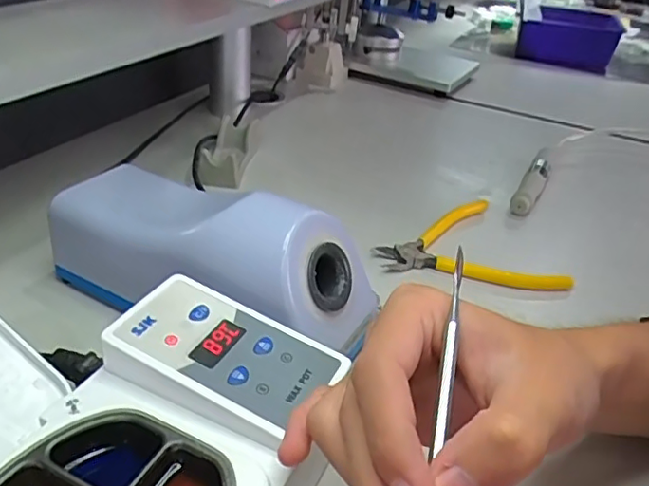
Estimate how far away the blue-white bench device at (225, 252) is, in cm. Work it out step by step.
Edges: (49, 224), (376, 294)
True size across the line of sight ≈ 20.8 cm
Size in pixels = √((376 - 49)² + (294 - 224)²) = 334 px
Focal length ≈ 570 px
Distance from the camera = focal length × true size / size in pixels = 570 × 20.8 / 334 = 35.5 cm
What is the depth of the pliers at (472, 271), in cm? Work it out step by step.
Edges: (371, 251), (573, 277)
True size across the line of sight ≈ 17.0 cm
Size in pixels = √((573 - 371)² + (277 - 251)²) = 204 px
Distance from the camera = focal length × true size / size in pixels = 570 × 17.0 / 204 = 47.5 cm
